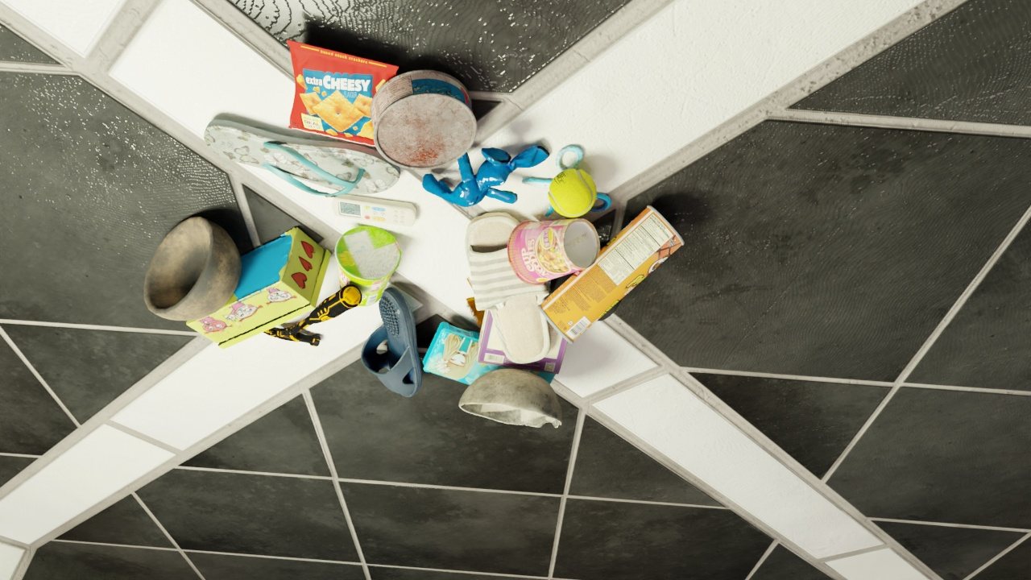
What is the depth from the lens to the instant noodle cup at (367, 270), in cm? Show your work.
Opposite edges: (367, 225), (367, 305)
Physical size parallel to the image plane ≈ 12.5 cm
Apparent size = 305 - 225 = 80 px
Focal length ≈ 740 px
Depth = focal length × physical size / apparent size = 740 × 12.5 / 80 = 115.6 cm
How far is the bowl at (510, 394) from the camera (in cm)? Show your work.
Opposite edges: (459, 400), (562, 411)
Physical size parallel to the image plane ≈ 17.4 cm
Apparent size = √((562 - 459)² + (411 - 400)²) = 104 px
Depth = focal length × physical size / apparent size = 740 × 17.4 / 104 = 123.8 cm
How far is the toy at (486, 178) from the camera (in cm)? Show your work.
Opposite edges: (425, 174), (538, 164)
Physical size parallel to the image plane ≈ 15.4 cm
Apparent size = √((538 - 425)² + (174 - 164)²) = 113 px
Depth = focal length × physical size / apparent size = 740 × 15.4 / 113 = 100.8 cm
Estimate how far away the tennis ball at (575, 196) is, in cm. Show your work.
Opposite edges: (572, 168), (572, 218)
Physical size parallel to the image plane ≈ 6.8 cm
Apparent size = 218 - 168 = 50 px
Depth = focal length × physical size / apparent size = 740 × 6.8 / 50 = 100.6 cm
